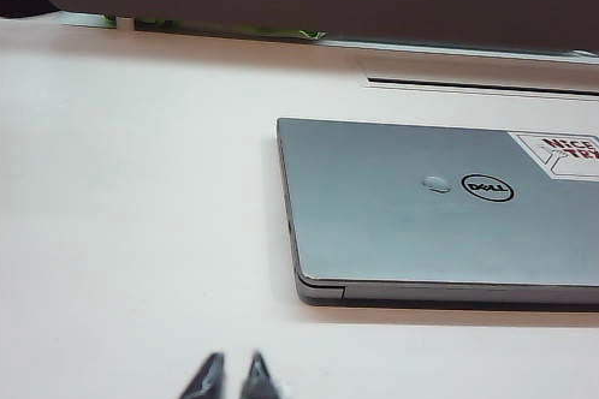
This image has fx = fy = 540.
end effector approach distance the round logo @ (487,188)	311 millimetres
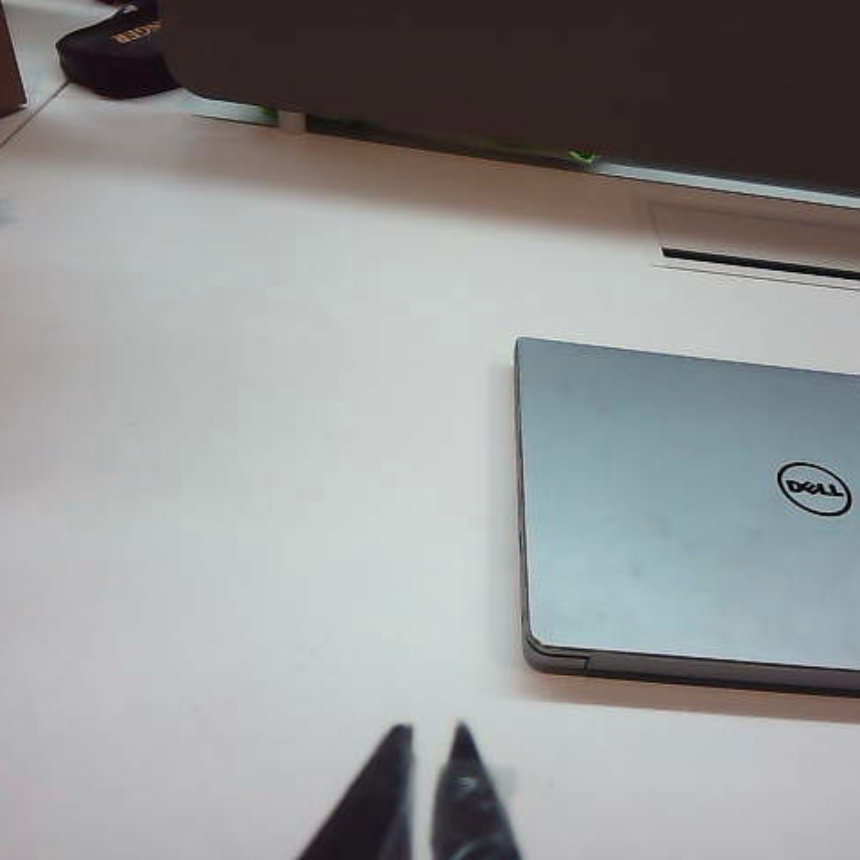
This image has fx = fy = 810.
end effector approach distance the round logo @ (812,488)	316 millimetres
